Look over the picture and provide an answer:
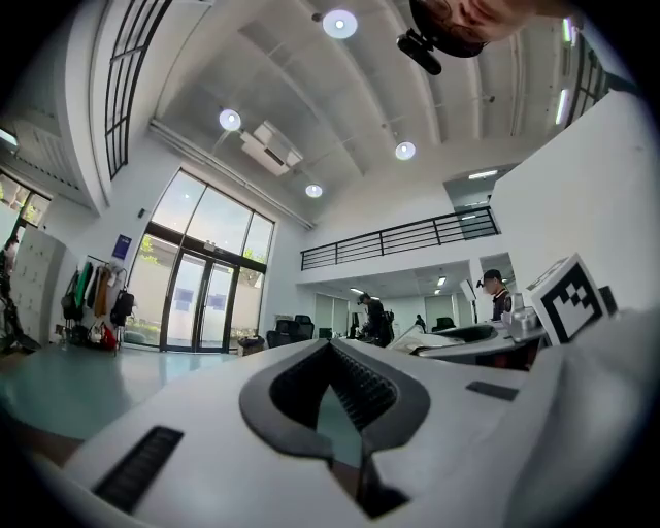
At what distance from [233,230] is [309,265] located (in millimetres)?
2929

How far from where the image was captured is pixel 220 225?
12.915 ft

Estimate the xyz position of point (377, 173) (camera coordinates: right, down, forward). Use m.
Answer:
(1.812, -3.350, 5.215)

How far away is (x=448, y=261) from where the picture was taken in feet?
10.716

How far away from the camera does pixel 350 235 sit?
17.163 ft

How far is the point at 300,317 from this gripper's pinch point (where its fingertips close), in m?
2.970

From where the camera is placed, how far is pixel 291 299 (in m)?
5.495

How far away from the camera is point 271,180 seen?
511.9cm

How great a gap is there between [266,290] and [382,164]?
6.000m

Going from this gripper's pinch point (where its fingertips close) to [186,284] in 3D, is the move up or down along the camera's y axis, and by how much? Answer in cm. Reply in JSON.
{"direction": "down", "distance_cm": 44.3}

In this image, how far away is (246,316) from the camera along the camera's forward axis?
425.8cm

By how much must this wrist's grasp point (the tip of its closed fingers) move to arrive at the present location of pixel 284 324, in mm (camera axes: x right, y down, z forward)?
(-537, 662, 1621)

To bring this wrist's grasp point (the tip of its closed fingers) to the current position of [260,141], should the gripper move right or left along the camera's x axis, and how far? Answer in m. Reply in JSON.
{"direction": "left", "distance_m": 1.819}

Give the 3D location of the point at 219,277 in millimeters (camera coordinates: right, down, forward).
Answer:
(-2996, 391, 3745)

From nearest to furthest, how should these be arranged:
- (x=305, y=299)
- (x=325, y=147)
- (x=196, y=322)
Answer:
(x=196, y=322)
(x=325, y=147)
(x=305, y=299)

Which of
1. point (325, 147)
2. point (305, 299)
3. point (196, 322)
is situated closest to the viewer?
point (196, 322)

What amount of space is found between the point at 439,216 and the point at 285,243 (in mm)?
5130

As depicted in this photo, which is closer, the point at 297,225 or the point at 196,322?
the point at 196,322

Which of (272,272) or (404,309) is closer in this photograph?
(272,272)

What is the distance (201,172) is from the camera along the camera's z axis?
3.277 metres

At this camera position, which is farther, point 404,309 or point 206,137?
point 404,309

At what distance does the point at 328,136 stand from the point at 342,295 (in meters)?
6.701

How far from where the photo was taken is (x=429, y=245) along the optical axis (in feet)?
11.974

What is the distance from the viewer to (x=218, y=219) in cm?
388.9

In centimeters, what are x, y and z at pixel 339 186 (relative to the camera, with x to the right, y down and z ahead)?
(42.7, -313.3, 592.3)

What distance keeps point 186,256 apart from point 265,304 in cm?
262.0

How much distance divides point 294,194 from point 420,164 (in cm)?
488.4
